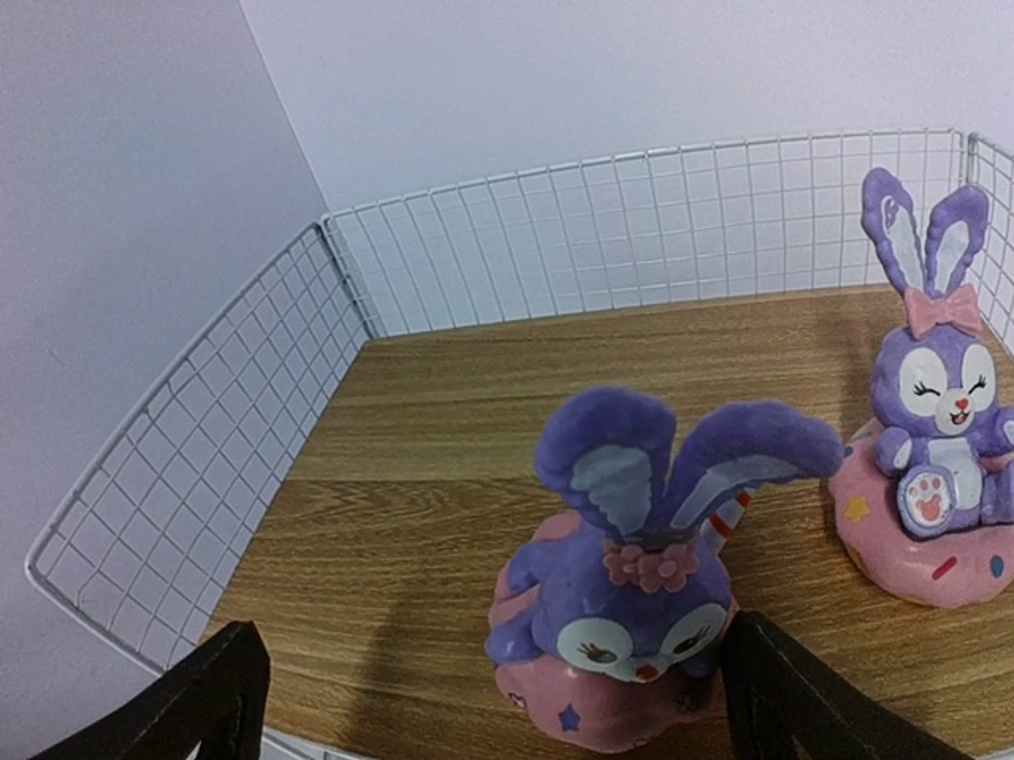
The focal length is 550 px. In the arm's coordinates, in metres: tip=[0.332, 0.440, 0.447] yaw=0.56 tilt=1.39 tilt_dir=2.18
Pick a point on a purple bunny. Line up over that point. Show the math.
Purple bunny: at (941, 418)
Where the gripper would land: (536, 709)
Gap right in the picture ≈ 0.110 m
Gap up in the picture ≈ 0.027 m
Picture right, in the arm's axes = (cos(yaw), sin(yaw)) = (cos(0.56), sin(0.56)) = (0.847, 0.531)
Picture up, in the arm's axes = (-sin(yaw), cos(yaw)) = (-0.531, 0.847)
Move = gap right × picture right + gap up × picture up = 0.110 × (0.847, 0.531) + 0.027 × (-0.531, 0.847) = (0.079, 0.081) m
New position = tip + move = (0.332, 0.440) + (0.079, 0.081) = (0.411, 0.521) m
Distance to move = √(0.079² + 0.081²) = 0.113 m
Lined up before moving (within 0.02 m)? 0.113 ≥ 0.02, so no
